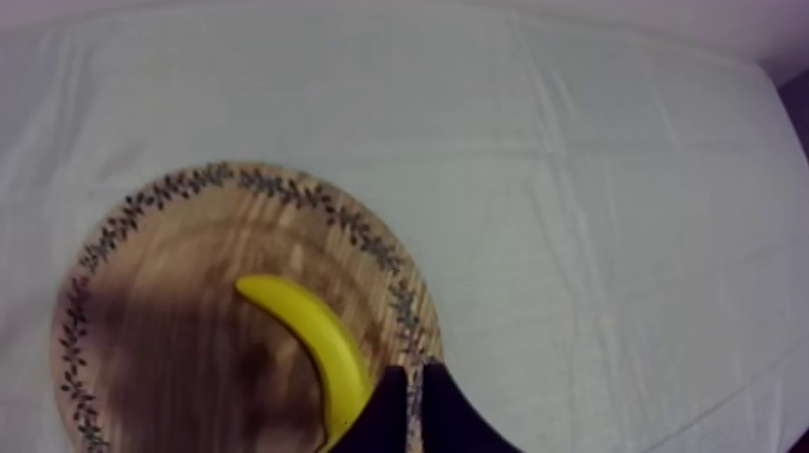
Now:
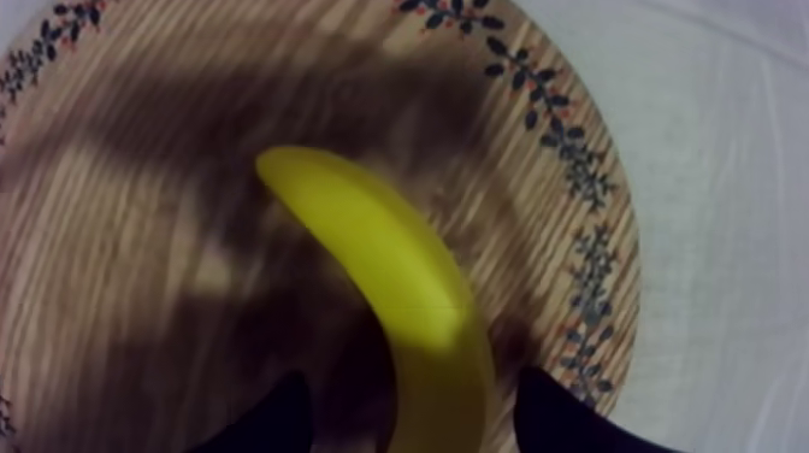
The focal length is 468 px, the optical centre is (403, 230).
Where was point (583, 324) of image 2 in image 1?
[407, 329]
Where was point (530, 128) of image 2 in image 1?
[354, 244]
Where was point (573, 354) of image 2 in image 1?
[406, 346]
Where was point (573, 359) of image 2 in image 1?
[407, 348]
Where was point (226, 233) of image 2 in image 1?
[225, 321]
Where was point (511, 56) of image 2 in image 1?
[337, 212]
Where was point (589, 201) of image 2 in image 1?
[391, 271]
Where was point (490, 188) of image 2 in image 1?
[342, 276]
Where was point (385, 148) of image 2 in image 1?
[290, 269]
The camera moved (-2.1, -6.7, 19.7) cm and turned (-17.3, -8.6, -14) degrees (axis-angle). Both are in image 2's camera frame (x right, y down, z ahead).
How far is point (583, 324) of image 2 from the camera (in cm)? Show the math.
In image 1: (407, 329)
Lens distortion: too large to triangulate
Estimated depth ≈ 18.0 cm
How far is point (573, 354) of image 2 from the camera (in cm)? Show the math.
In image 1: (406, 346)
Lens distortion: too large to triangulate
Estimated depth ≈ 18.0 cm
